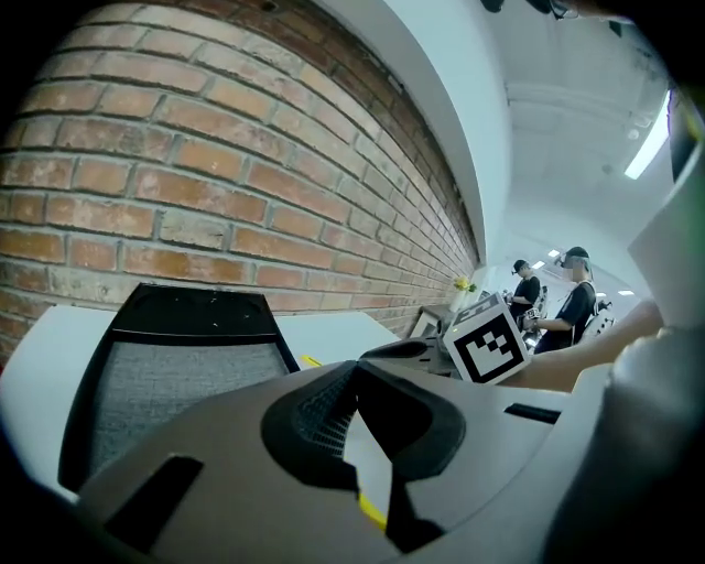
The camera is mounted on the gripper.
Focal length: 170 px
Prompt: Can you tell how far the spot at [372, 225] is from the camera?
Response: 45.6cm

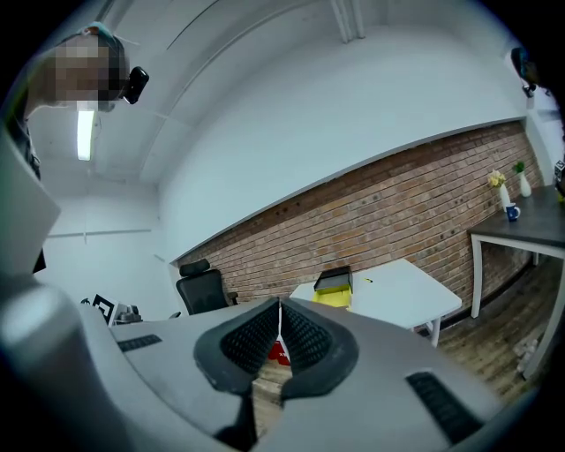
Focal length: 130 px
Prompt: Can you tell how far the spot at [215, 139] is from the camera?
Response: 122.6cm

